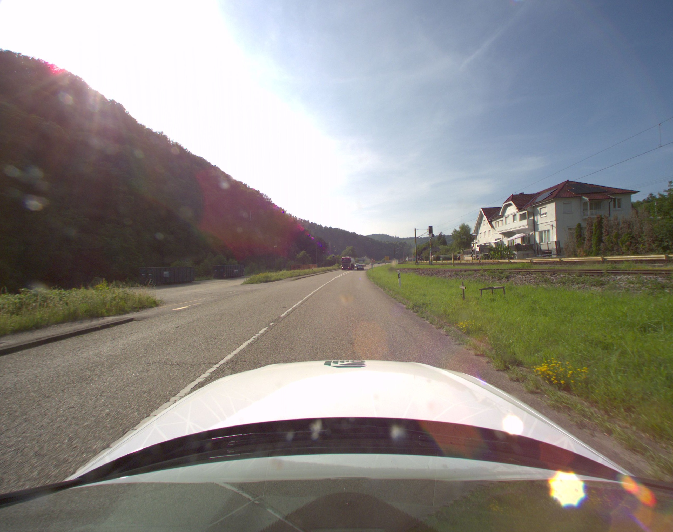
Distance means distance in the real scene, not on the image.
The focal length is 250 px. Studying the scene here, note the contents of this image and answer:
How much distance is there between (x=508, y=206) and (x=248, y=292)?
49.3 m

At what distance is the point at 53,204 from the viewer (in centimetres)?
7185

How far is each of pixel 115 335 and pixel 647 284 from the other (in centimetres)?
1295

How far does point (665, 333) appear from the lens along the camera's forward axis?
3579 millimetres

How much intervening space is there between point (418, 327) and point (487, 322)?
57.4 inches

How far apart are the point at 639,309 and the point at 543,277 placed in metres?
6.36

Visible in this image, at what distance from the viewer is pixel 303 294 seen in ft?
45.2

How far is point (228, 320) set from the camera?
7357 millimetres

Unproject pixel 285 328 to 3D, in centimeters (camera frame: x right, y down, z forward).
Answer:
(-137, 156, 625)

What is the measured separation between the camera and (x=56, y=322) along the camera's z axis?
6.67 m

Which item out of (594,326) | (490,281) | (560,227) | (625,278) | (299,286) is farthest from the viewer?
(560,227)

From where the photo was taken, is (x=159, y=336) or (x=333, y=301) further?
(x=333, y=301)

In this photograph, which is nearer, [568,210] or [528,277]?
[528,277]

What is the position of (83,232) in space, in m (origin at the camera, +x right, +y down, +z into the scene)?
(-80.64, -10.04, 78.84)

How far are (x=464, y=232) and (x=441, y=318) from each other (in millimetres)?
79357

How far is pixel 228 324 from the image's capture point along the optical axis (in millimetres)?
6690

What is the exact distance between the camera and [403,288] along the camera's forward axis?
13.0 m

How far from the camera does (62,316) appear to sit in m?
6.95

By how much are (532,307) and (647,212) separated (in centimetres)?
2487

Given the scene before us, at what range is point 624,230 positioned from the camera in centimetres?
2203

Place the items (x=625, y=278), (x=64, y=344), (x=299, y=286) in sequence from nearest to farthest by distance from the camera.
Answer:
(x=64, y=344), (x=625, y=278), (x=299, y=286)

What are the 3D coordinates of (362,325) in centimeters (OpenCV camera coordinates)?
(55, 152, 640)

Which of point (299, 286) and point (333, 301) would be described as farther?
point (299, 286)
